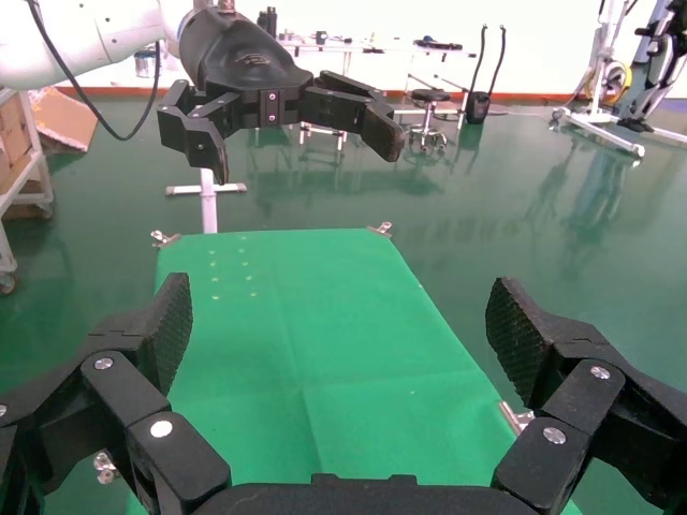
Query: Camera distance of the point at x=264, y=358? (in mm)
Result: 801 mm or so.
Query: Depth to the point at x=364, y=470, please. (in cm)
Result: Roughly 64.2 cm from the viewpoint.
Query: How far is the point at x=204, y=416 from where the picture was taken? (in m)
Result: 0.705 m from the camera.
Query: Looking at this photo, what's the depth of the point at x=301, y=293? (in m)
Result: Approximately 0.961 m.
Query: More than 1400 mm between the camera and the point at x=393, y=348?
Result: no
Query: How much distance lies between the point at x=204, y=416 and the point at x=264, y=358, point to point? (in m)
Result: That's roughly 0.142 m.
